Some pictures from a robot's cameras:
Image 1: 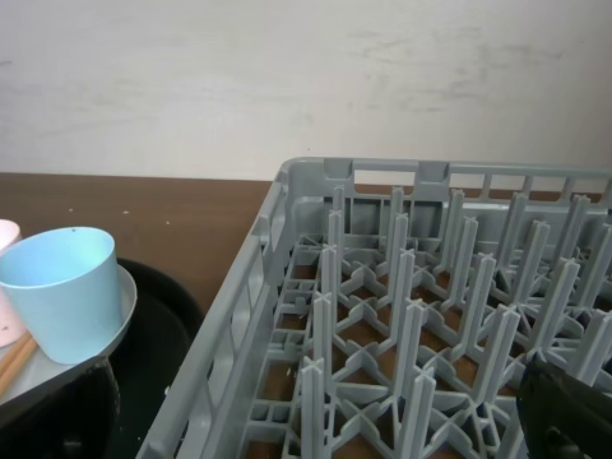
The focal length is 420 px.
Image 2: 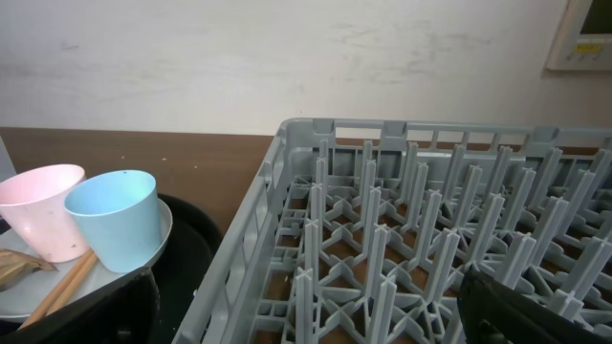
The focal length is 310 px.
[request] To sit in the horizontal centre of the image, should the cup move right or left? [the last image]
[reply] Right.
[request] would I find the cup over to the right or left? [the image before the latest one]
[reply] Left.
